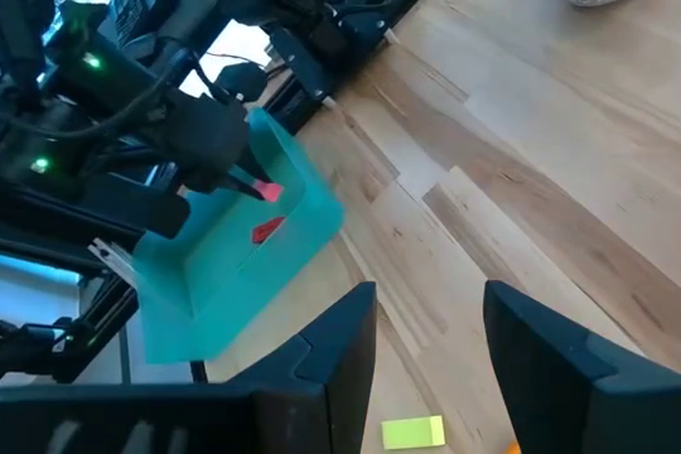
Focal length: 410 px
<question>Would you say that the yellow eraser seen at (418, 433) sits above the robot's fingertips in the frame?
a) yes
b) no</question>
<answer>b)</answer>
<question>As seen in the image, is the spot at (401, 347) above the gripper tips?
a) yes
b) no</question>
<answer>b)</answer>
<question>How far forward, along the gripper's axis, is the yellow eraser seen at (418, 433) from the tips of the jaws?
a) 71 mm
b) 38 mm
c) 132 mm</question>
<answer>c)</answer>
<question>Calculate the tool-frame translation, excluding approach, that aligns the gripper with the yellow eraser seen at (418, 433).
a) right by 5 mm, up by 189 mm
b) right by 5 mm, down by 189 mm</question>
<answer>b)</answer>
